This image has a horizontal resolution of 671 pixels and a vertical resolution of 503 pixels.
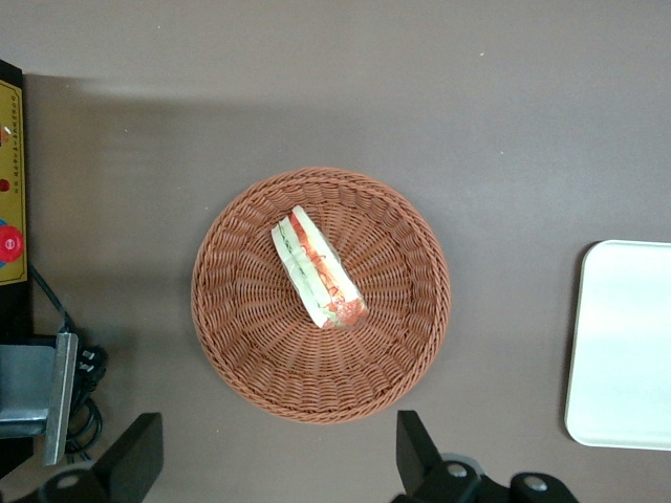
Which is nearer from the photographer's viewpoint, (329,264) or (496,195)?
(329,264)

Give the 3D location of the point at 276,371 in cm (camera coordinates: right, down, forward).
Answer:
(-7.7, 14.1, 50.0)

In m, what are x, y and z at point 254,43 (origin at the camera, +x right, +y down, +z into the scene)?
(-0.101, -0.257, 0.486)

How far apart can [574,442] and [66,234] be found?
69.9 centimetres

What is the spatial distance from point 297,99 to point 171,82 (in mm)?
154

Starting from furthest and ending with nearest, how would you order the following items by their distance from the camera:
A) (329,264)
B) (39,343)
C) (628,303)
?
(628,303) → (39,343) → (329,264)

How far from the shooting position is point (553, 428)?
52.2 centimetres

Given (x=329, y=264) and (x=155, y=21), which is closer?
(x=329, y=264)

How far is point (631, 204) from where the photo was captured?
49.8 cm

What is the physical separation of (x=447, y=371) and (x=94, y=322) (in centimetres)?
45.2

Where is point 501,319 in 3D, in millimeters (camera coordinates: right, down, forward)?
(206, 79, 511)

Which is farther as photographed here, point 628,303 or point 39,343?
point 628,303

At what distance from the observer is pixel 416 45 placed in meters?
0.485

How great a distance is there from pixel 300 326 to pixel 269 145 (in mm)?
224

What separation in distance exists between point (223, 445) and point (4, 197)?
39.1 cm

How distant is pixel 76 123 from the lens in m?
0.494

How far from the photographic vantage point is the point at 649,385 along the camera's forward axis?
51.4cm

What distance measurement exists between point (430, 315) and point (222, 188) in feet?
0.958

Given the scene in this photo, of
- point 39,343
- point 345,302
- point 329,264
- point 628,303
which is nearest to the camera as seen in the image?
point 345,302

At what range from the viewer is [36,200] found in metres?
0.502

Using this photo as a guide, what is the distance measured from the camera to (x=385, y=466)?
527 mm

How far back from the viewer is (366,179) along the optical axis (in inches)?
17.31

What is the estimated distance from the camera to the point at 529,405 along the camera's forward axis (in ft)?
1.705
